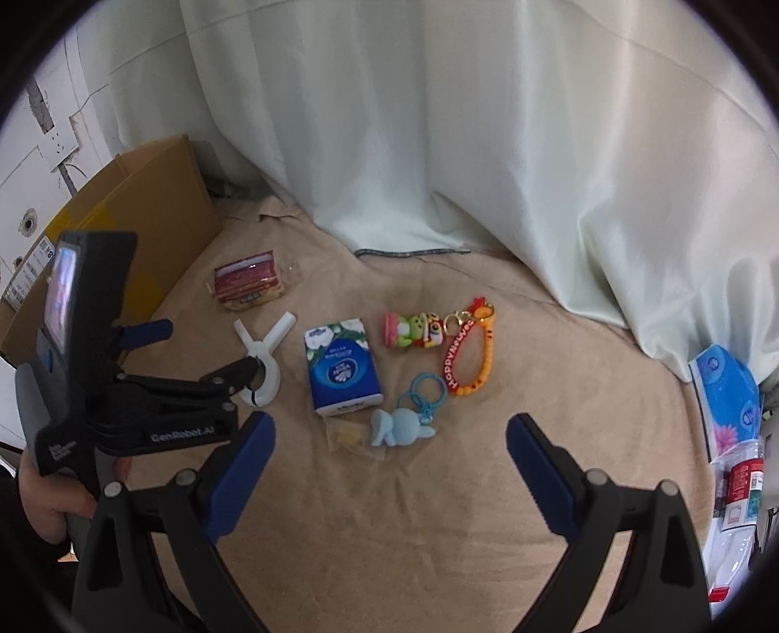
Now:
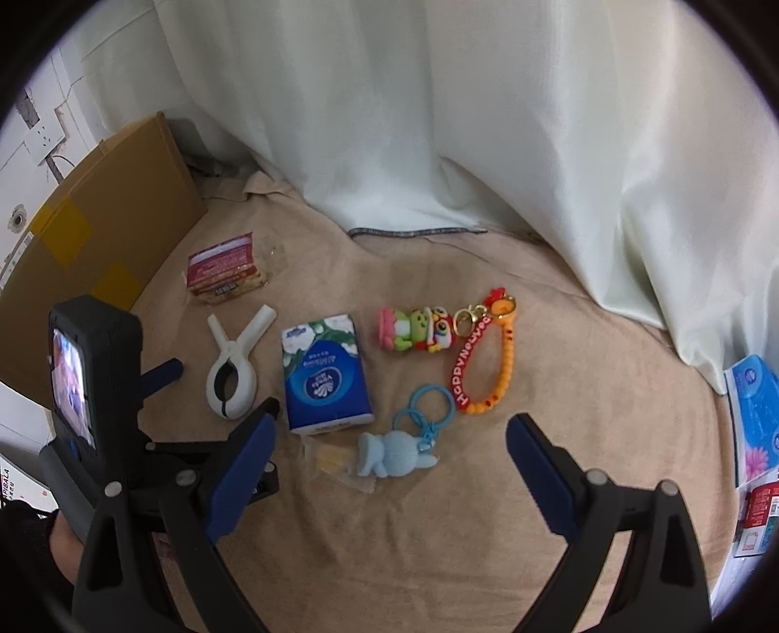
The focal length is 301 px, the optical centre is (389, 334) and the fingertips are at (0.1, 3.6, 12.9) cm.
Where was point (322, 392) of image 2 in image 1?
[342, 378]
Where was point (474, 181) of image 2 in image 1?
[460, 211]
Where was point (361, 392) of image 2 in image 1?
[372, 378]
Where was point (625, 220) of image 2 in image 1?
[586, 237]
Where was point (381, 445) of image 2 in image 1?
[390, 418]
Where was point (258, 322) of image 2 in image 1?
[282, 325]
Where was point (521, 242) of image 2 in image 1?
[499, 260]
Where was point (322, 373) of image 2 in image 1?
[341, 363]
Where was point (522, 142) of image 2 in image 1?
[496, 183]
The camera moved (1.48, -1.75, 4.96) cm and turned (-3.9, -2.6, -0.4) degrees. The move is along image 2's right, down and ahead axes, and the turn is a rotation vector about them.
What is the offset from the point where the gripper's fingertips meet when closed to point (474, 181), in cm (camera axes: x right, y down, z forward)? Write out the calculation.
Same point in image 1: (460, 211)
Lens distortion: too large to triangulate
Depth: about 21.1 cm
Right of the camera: about 6.8 cm
Down from the camera: about -12.2 cm
From the fingertips = (right, down, depth) - fingertips = (6.8, -12.2, 21.1) - (0.1, 3.6, 12.9) = (6.7, -15.8, 8.2) cm
Between the fingers? no
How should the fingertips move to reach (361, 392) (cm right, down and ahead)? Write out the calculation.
Same point in image 1: (372, 378)
Lens distortion: small
Corrected for the turn = (372, 378) rotated by (3.9, 2.6, 0.4) degrees = (386, 357)
Disparity in y = 357 - 392 = -35 px
Pixels from centre = 357 - 334 = 23 px
Depth = (focal length * move down - pixels from centre * move ahead) / disparity = (301 * (-1.75) - 23 * 4.96) / (-35) = (-526.75 - 114.08) / (-35) = -640.83 / (-35) = 18.3 cm
Right of the camera = (x - centre x) * depth / focal length = (361 - 389) * 18.3 / 301 = -1.7 cm
Down from the camera = (y - centre y) * depth / focal length = (392 - 334) * 18.3 / 301 = 3.5 cm
From the fingertips = (right, down, depth) - fingertips = (-1.7, 3.5, 18.3) - (0.1, 3.6, 12.9) = (-1.8, -0.1, 5.4) cm
Between the fingers? no
